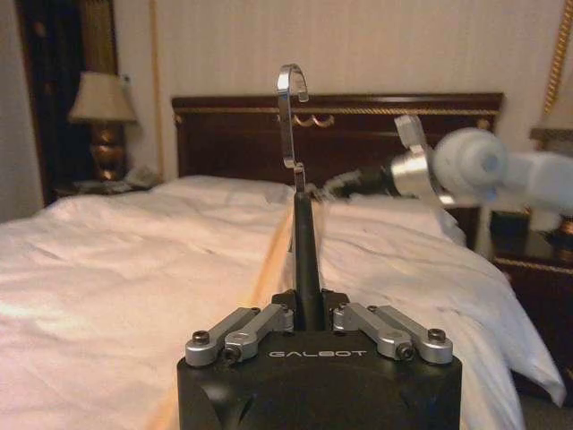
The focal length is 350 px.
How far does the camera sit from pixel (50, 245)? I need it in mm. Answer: about 1163 millimeters
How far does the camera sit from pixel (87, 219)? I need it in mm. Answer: about 1493 millimeters
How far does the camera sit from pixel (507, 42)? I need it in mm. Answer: about 1608 millimeters
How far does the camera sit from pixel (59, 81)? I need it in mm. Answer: about 3232 millimeters
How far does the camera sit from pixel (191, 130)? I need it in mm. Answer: about 2391 millimeters
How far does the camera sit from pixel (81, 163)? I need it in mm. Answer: about 3346 millimeters
